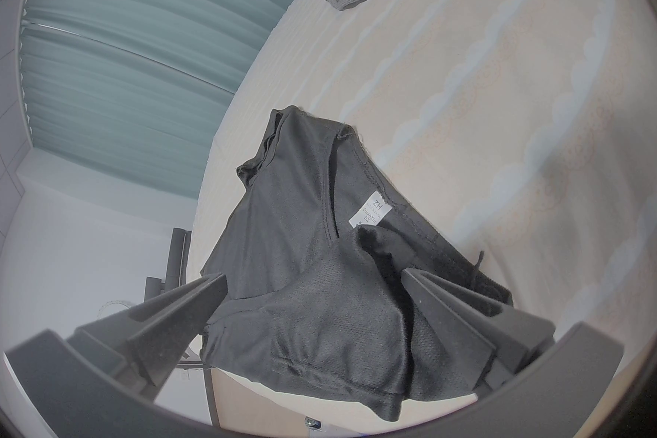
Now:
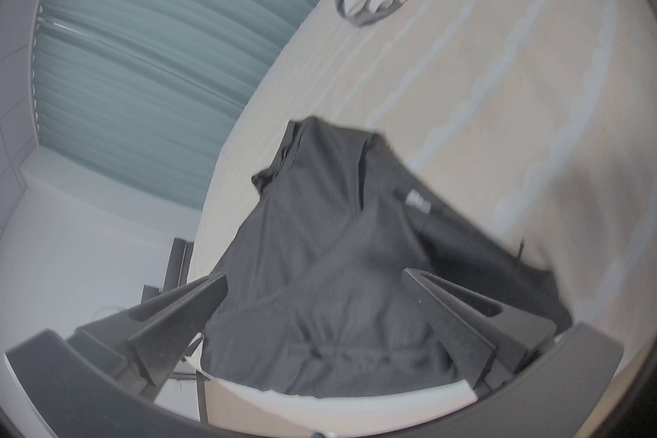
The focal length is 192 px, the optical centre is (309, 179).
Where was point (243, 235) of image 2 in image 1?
[232, 226]
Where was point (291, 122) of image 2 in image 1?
[274, 112]
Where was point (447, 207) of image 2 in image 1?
[409, 208]
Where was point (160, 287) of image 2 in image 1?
[162, 278]
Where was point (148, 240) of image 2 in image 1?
[148, 232]
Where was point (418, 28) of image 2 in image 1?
[398, 11]
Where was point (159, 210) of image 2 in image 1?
[157, 202]
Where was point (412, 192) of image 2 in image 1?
[377, 191]
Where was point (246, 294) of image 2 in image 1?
[236, 283]
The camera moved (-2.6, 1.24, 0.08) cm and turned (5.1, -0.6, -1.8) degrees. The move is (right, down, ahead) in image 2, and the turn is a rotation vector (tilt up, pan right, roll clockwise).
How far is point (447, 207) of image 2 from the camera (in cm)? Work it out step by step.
Match in image 1: (409, 208)
Lens distortion: too large to triangulate
Estimated depth: about 11.1 cm
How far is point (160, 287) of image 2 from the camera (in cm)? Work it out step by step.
Match in image 1: (162, 278)
Lens distortion: too large to triangulate
Estimated depth: about 158.1 cm
